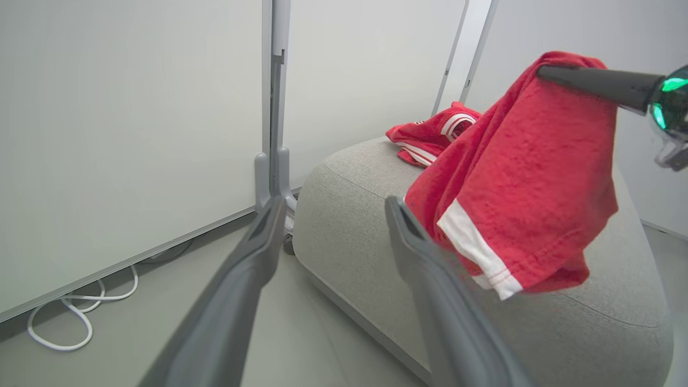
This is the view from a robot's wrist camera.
(1) which of pixel (270, 85) and pixel (431, 57) does the camera see from farther away
Solution: Pixel (431, 57).
(2) Please verify whether the lens is less than 500 mm from pixel (306, 129). (yes/no)
Solution: No.
(3) Okay, pixel (489, 80) versus pixel (368, 116): which one's closer to the camera?
Solution: Pixel (368, 116).
